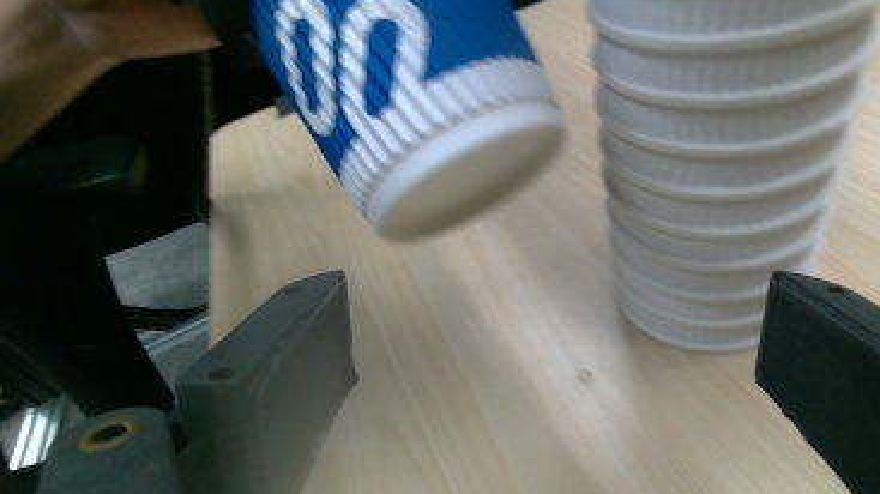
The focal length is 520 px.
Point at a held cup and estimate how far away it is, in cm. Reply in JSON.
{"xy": [396, 92], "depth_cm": 10.9}
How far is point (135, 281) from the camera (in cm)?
139.0
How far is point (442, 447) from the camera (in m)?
0.194
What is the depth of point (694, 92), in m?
0.132
